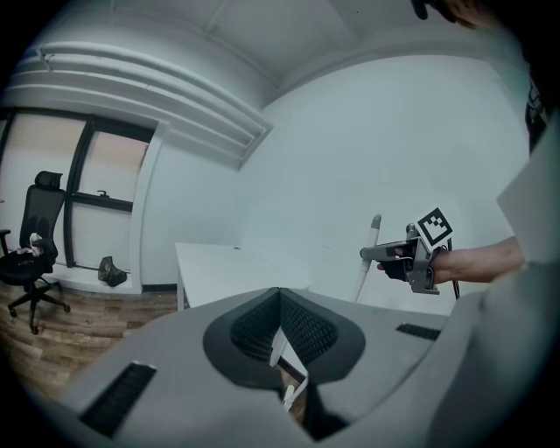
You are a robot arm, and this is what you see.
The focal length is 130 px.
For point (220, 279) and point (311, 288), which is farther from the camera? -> Point (311, 288)
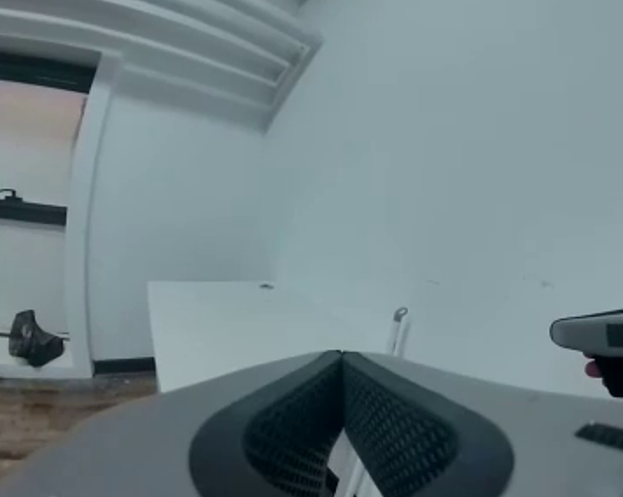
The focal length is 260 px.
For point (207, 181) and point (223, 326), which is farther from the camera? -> Point (207, 181)
